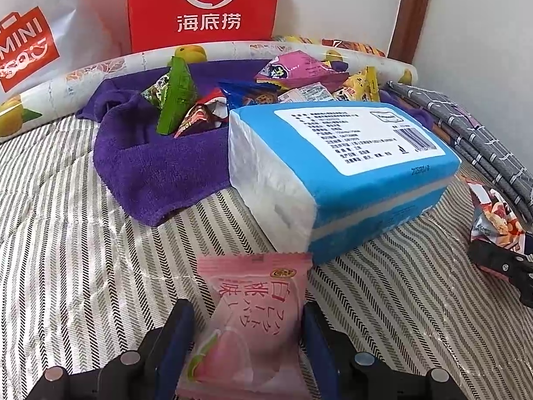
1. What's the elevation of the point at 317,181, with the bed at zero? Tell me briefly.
Its height is 56 mm.
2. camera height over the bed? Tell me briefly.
The camera is at 121 mm.
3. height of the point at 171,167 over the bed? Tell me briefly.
It's 28 mm up.
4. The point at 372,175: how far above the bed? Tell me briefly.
Its height is 56 mm.
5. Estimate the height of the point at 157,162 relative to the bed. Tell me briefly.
It's 34 mm up.
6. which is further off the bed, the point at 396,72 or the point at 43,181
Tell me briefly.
It's the point at 396,72.
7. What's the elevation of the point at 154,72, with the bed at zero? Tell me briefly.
It's 34 mm up.
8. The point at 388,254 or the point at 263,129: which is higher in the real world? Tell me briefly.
It's the point at 263,129.
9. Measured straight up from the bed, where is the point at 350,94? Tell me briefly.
Its height is 35 mm.
